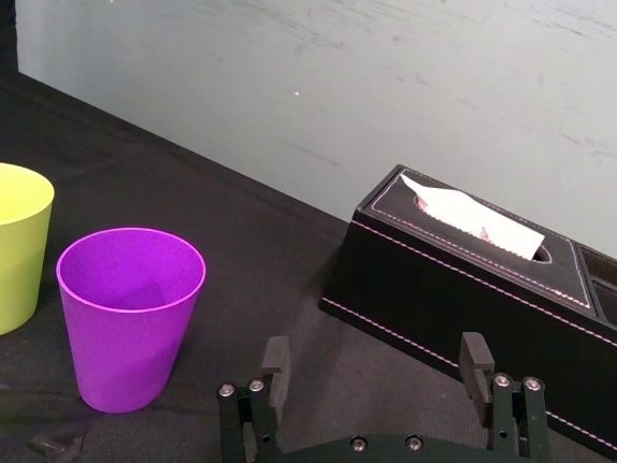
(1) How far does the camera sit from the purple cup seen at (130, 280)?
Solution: It's 234 mm away.
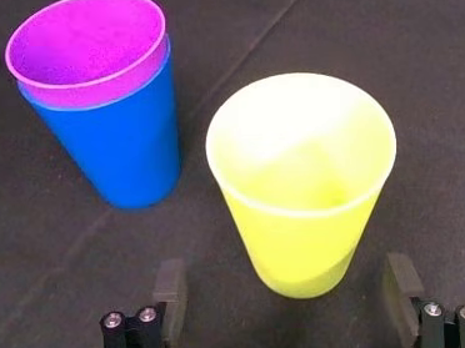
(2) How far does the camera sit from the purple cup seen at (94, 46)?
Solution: It's 230 mm away.
